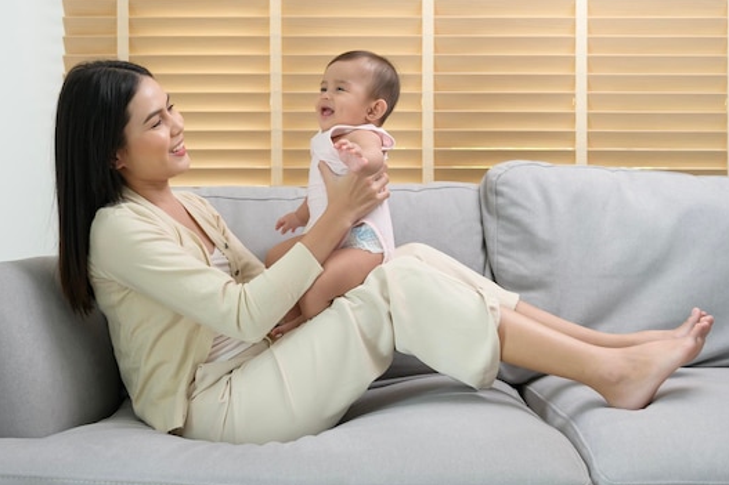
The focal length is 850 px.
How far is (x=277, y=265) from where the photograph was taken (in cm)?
162

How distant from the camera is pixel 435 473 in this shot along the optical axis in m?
1.34

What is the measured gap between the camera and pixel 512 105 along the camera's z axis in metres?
2.74

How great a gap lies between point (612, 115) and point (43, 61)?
6.07 ft

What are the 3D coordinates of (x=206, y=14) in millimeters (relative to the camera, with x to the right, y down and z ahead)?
(-503, -728, 2703)

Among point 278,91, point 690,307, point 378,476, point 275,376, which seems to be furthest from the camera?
point 278,91

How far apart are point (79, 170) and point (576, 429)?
108 cm

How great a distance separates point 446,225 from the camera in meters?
2.19

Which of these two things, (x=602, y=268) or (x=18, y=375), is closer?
(x=18, y=375)

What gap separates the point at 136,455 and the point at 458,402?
613 millimetres

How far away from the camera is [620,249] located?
2.12 meters

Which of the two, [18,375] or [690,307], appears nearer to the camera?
[18,375]

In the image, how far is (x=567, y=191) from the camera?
85.6 inches

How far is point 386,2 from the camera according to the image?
2.70 meters

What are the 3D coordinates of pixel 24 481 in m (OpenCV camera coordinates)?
(-0.53, 0.37, 1.33)

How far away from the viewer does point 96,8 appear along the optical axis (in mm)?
2687

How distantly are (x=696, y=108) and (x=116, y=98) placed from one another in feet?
6.11

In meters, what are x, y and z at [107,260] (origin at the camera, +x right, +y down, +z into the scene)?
(-0.49, 0.03, 1.61)

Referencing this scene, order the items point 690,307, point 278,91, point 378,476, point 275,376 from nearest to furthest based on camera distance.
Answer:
1. point 378,476
2. point 275,376
3. point 690,307
4. point 278,91

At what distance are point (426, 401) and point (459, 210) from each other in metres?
0.69

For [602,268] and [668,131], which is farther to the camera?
[668,131]

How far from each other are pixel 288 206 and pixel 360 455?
94cm

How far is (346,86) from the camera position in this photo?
81.6 inches
